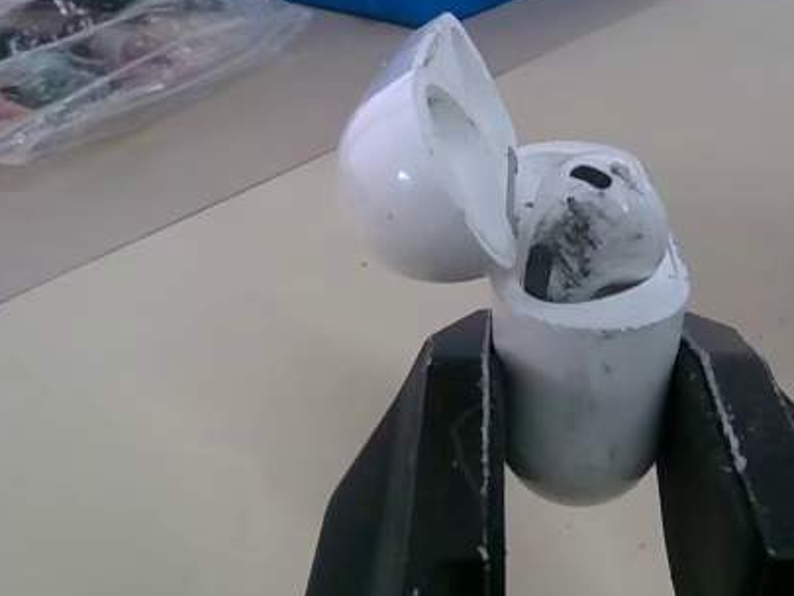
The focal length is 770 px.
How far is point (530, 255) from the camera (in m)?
0.074
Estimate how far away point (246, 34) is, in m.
0.380
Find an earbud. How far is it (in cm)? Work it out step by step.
Location: (596, 226)
Edges: (527, 223), (670, 237)
Apparent size = √((670 − 527)² + (237 − 223)²) = 144 px
Actual size ≈ 1.4 cm
Depth = focal length × actual size ÷ apparent size = 770 × 1.4 ÷ 144 = 7.5 cm
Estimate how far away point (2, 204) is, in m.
0.270
